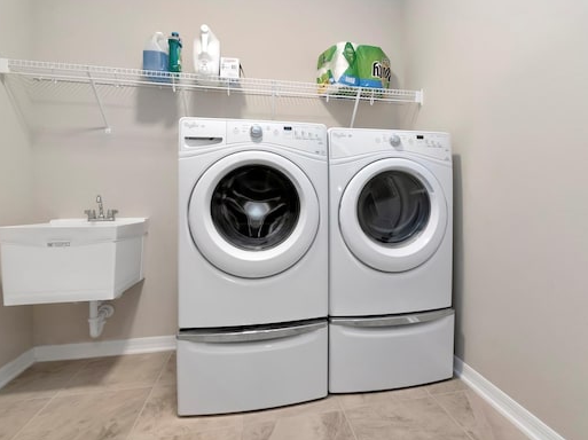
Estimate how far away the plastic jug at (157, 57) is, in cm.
168.2
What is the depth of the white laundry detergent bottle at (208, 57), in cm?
169.2
